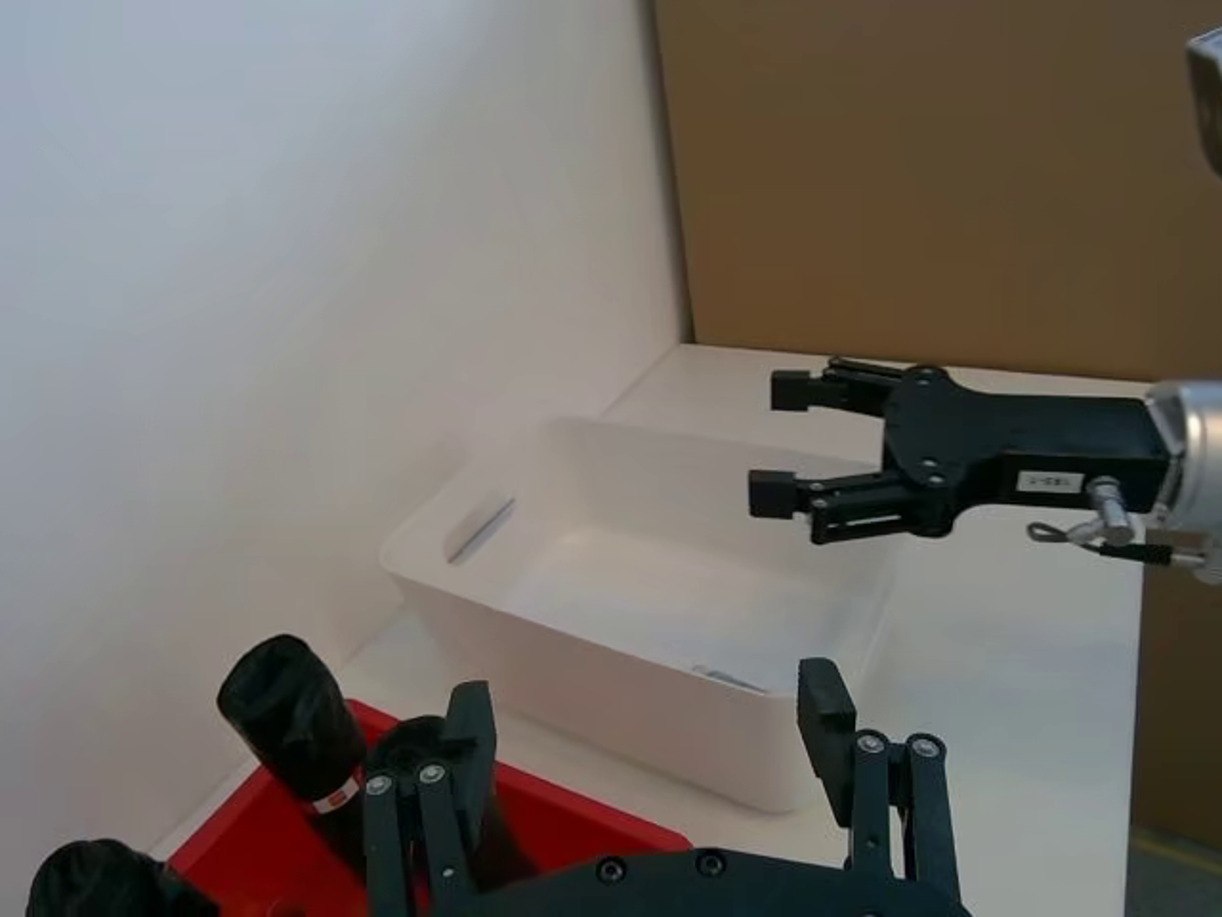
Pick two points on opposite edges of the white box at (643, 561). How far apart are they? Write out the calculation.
True size ≈ 21.1 cm
Edges: (576, 731), (693, 437)
Size in the image = √((693 - 576)² + (731 - 437)²) = 316 px
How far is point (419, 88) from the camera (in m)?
0.560
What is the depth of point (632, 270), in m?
0.853
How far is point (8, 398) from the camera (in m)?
0.363
